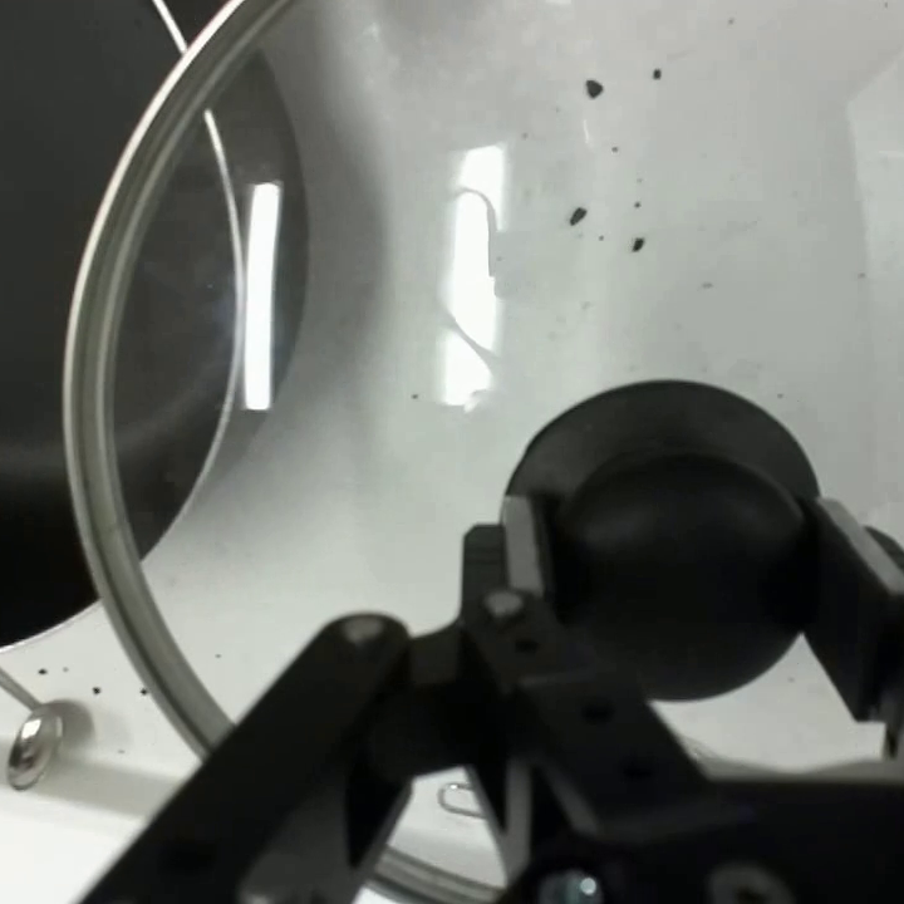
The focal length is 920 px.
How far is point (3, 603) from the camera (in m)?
0.304
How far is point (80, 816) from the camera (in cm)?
42.5
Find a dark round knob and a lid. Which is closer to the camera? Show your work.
Dark round knob: pixel (677, 525), depth ≈ 14.7 cm
Lid: pixel (794, 202), depth ≈ 31.5 cm
Compare the depths: 14.7 < 31.5
Closer to the camera: dark round knob
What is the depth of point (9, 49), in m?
0.312
